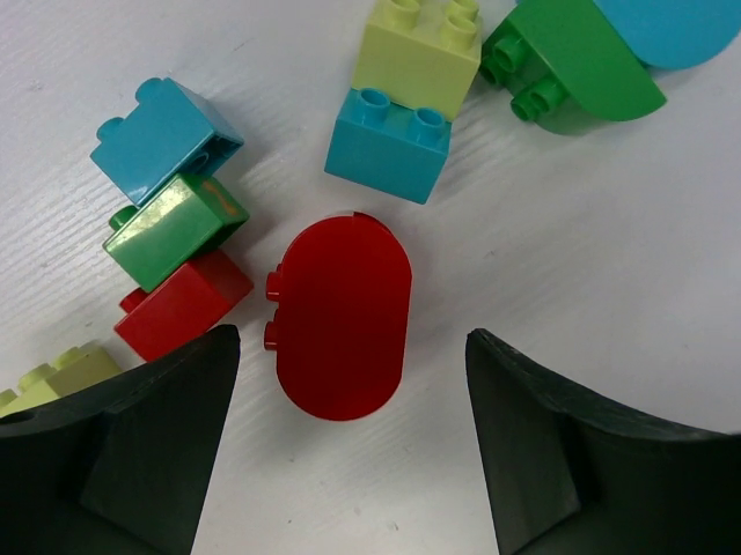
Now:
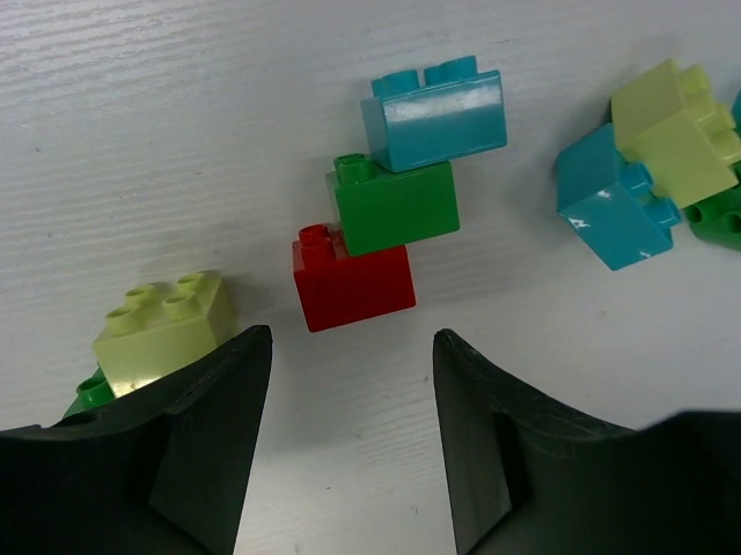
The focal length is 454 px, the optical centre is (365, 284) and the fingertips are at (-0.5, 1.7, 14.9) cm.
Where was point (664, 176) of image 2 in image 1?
[388, 89]
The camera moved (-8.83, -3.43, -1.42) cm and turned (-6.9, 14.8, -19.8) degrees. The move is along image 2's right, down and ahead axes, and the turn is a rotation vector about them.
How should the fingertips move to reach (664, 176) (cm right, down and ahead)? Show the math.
Same point in image 1: (388, 89)
Lens distortion: small
Without the rotation = (388, 89) rotated by (6.9, -14.8, 19.8) degrees = (349, 21)
Shift in x = 349 - 664 = -315 px
Pixels from centre = 349 - 365 = -16 px
Depth = (focal length * move right - pixels from centre * move ahead) / shift = (454 * (-8.83) - (-16) * (-1.42)) / (-315) = (-4008.82 - 22.72) / (-315) = -4031.54 / (-315) = 12.8 cm
Right of the camera = (x - centre x) * depth / focal length = (664 - 365) * 12.8 / 454 = 8.4 cm
Down from the camera = (y - centre y) * depth / focal length = (176 - 284) * 12.8 / 454 = -3.0 cm
Offset = (right, down, depth) - fingertips = (8.4, -3.0, 12.8) - (-0.5, 1.7, 14.9) = (8.9, -4.7, -2.1) cm
Between the fingers? no
